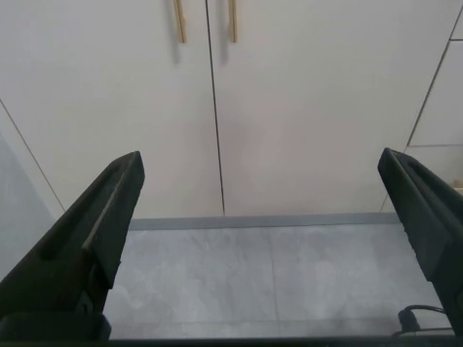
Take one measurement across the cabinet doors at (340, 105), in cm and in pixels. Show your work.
True size: about 41.1 cm
Edge pixels: (217, 105), (420, 105)
Size in the image = 420 - 217 = 203 px
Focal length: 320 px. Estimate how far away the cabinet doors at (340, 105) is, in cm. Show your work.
Distance from the camera = focal length * true size / size in the image = 320 * 41.1 / 203 = 64.8 cm
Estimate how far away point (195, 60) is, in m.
0.551
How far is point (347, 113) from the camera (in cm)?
63.9
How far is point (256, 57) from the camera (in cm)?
55.2
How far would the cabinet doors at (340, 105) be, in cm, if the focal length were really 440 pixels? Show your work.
Distance from the camera = focal length * true size / size in the image = 440 * 41.1 / 203 = 89.1 cm
